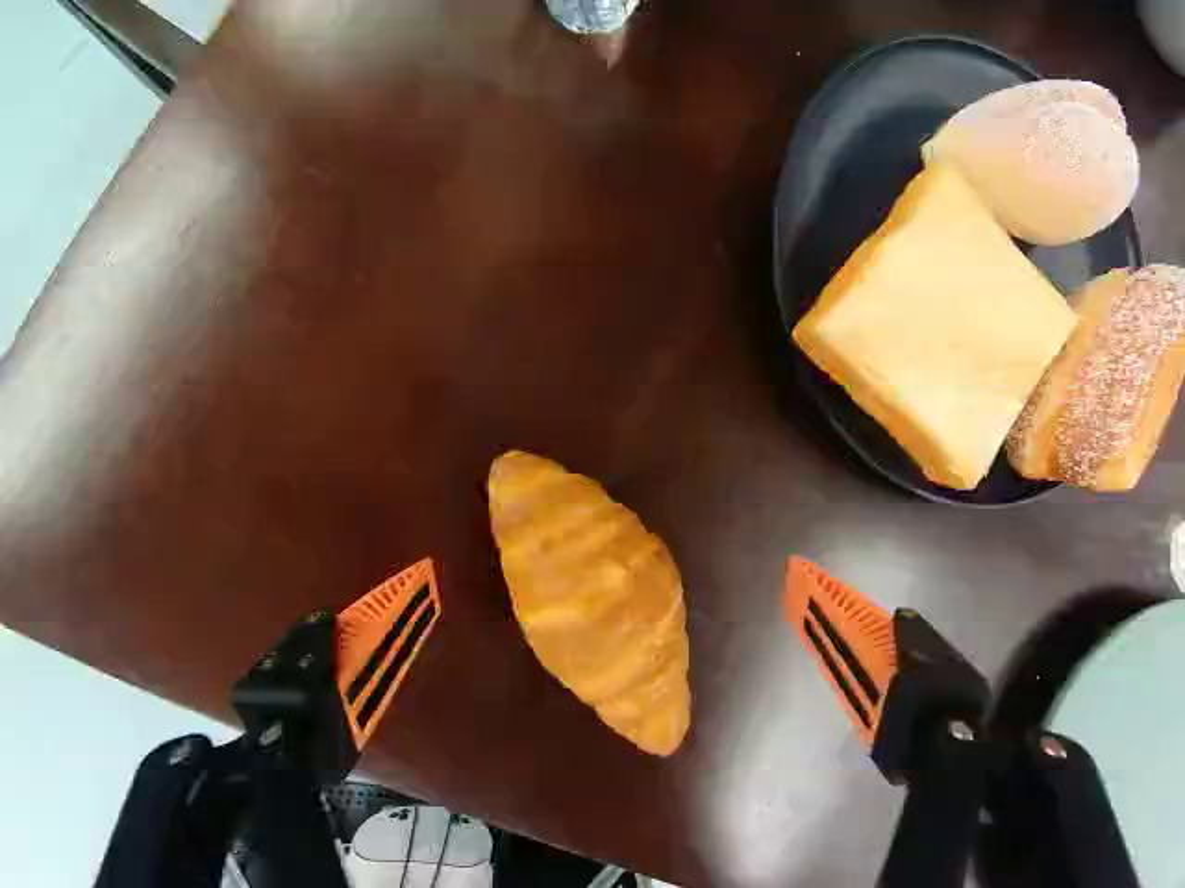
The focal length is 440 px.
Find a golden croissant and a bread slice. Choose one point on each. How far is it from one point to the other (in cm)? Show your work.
Golden croissant: at (595, 583), depth ≈ 16.4 cm
Bread slice: at (939, 328), depth ≈ 19.8 cm
Gap across the image ≈ 18.8 cm
Depth gap = 19.8 − 16.4 = 3.4 cm
Total distance = √(gap across the image² + depth gap²) = √(18.8² + 3.4²) = 19.1 cm
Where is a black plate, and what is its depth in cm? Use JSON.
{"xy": [861, 130], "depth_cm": 22.6}
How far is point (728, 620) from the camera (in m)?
0.220
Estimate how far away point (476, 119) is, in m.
0.194
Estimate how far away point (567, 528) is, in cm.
16.9
